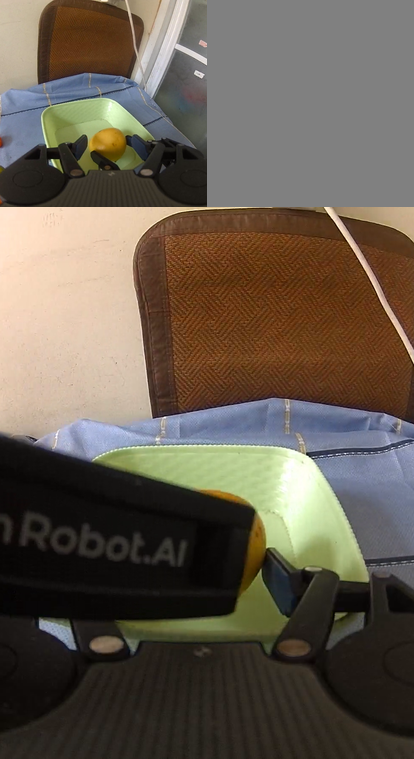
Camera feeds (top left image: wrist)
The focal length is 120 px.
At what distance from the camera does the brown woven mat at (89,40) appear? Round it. roughly 32 centimeters
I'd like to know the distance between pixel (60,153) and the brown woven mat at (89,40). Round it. roughly 33 centimeters
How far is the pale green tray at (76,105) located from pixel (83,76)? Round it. roughly 16 centimeters
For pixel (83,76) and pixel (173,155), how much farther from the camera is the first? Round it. roughly 30 centimeters
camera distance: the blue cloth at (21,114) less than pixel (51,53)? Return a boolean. true
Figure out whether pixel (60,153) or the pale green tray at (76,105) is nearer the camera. pixel (60,153)
